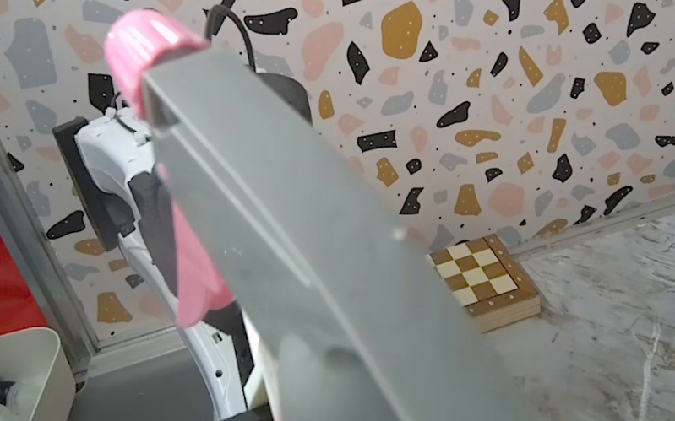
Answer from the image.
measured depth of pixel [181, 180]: 3 inches
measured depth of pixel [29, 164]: 26 inches
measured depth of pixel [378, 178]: 30 inches
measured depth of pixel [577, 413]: 23 inches
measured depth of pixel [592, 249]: 30 inches
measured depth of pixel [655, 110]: 31 inches
